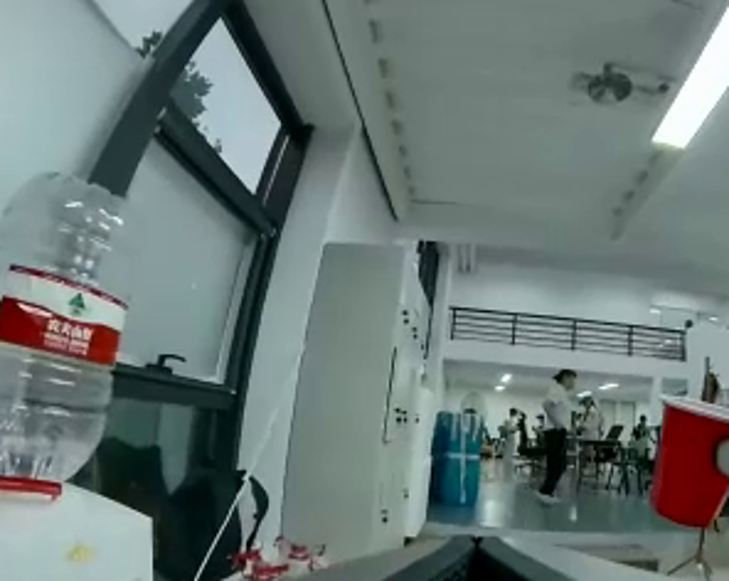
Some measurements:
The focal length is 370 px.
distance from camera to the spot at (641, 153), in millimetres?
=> 1948 mm
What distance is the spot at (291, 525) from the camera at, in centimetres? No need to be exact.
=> 139 cm
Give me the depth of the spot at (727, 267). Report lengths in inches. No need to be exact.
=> 89 in
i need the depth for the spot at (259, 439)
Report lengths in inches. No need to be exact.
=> 62 in
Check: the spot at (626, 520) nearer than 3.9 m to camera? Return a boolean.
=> true
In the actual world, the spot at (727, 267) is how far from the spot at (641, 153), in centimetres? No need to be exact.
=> 151 cm
